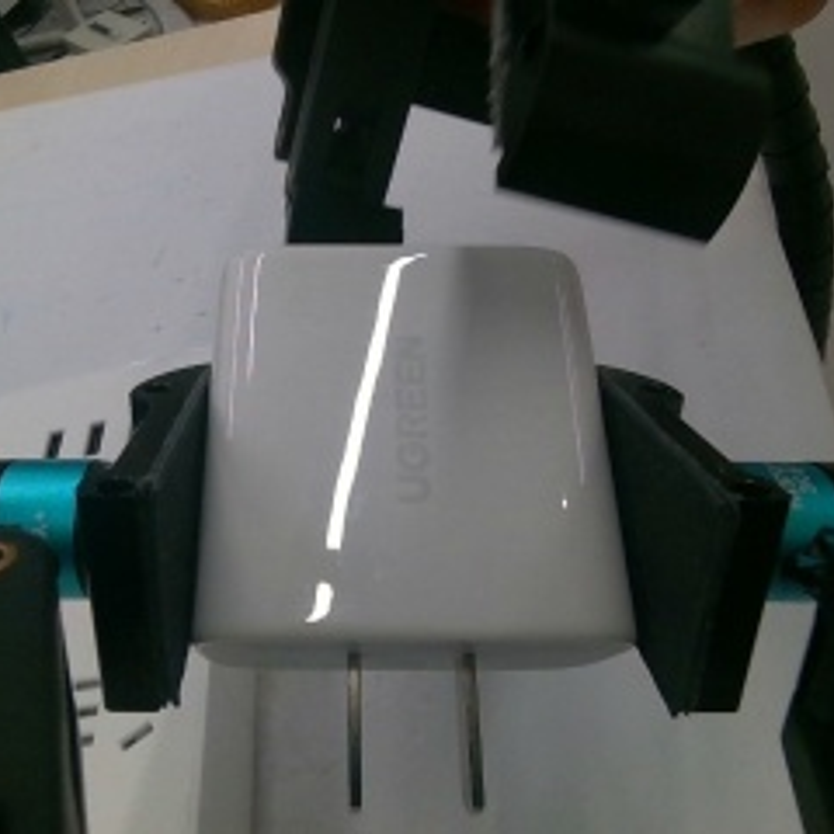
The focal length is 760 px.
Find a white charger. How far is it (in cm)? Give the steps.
Location: (415, 536)
Endpoints: (210, 456), (606, 456)
Size in the image = 606 - 210 = 396 px
True size ~ 4.1 cm
Depth = focal length * true size / size in the image = 760 * 4.1 / 396 = 7.9 cm
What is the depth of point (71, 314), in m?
0.324
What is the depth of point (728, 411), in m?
0.209
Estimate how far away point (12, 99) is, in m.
0.512
